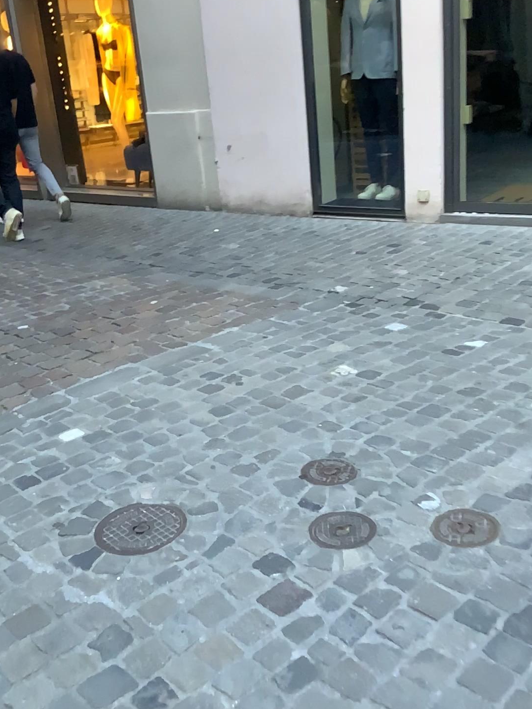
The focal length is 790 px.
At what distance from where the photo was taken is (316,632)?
1769mm

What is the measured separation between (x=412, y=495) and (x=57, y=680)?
105cm

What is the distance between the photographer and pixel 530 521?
81.9 inches

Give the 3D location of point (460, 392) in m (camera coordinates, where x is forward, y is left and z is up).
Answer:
(2.90, -0.72, -0.14)

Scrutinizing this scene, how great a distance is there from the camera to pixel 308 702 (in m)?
1.59

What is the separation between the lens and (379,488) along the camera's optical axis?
2306 millimetres

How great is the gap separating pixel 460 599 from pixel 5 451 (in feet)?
5.44

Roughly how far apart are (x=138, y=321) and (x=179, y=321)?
217 millimetres

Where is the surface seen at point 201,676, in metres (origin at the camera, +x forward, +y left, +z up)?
(1.69, 0.14, -0.68)

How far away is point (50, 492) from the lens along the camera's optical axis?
2467 mm

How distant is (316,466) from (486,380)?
89 cm

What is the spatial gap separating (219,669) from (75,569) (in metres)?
0.56

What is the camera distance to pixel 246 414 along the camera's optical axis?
2869 millimetres

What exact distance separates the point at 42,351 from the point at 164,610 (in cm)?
208

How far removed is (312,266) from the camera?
487 cm

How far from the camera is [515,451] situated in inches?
96.1

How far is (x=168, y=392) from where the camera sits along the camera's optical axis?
3.12 m

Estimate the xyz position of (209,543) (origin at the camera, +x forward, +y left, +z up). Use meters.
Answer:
(2.13, 0.15, -0.51)
